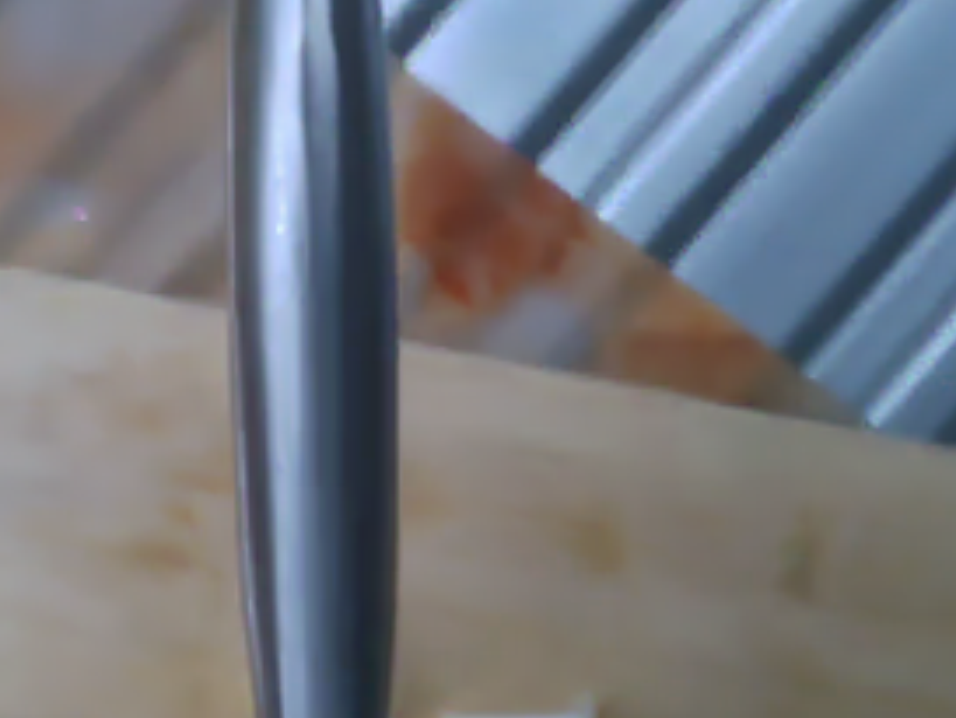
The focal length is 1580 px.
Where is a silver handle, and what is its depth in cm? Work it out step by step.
Pixel: (313, 155)
Edges: (234, 345), (395, 340)
Apparent span = √((395 − 234)² + (345 − 340)²) = 161 px
Physical span ≈ 1.6 cm
Distance = focal length × physical span / apparent span = 1580 × 1.6 / 161 = 15.7 cm
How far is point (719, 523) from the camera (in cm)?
35.5
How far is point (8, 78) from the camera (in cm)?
37.8
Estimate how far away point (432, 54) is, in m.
0.379
